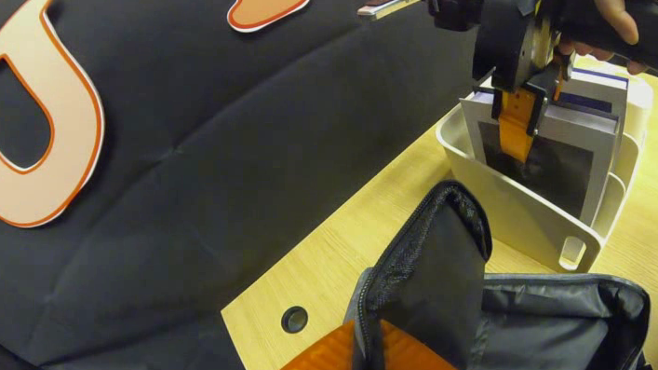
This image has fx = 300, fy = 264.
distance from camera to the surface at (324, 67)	40.5 centimetres
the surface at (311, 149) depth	47.5 centimetres
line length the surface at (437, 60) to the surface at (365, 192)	34.6 centimetres
